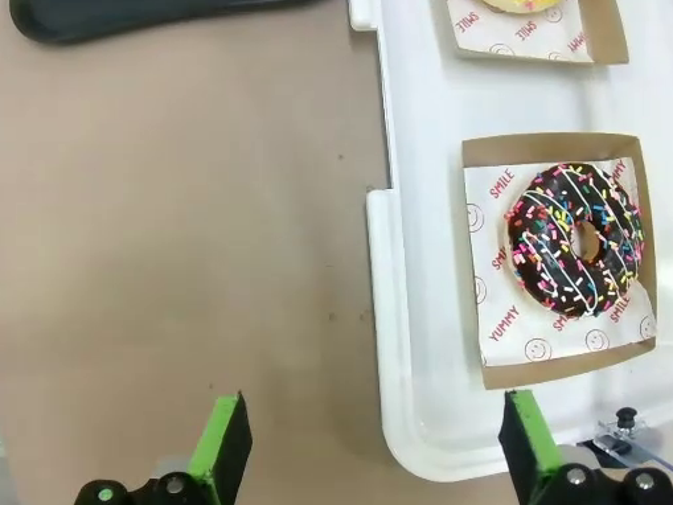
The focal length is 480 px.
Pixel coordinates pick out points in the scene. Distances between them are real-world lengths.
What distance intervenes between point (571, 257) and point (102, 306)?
287mm

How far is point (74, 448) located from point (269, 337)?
16.5 centimetres

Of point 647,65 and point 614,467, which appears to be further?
point 647,65

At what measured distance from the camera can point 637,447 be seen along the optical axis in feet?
0.76

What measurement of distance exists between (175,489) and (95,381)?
0.739ft

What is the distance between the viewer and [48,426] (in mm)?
277

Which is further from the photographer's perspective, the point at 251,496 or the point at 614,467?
the point at 251,496

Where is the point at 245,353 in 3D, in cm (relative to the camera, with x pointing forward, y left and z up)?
(28.4, 5.6, -6.2)

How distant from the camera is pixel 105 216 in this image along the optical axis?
280 millimetres

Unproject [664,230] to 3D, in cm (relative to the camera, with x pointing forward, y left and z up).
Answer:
(29.1, -23.9, 1.6)

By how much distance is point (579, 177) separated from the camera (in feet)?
0.82

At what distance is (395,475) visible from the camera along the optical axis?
0.946 ft

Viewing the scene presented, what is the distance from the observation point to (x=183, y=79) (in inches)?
11.08

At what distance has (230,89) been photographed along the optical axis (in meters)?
0.28

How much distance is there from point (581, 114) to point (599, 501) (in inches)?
11.00

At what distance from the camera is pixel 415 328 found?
0.920 ft

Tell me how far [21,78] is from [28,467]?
0.926 feet

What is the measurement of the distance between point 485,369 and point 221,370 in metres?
0.16

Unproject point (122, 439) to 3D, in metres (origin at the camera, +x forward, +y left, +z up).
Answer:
(0.280, 0.144, -0.124)

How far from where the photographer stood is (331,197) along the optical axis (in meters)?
0.29
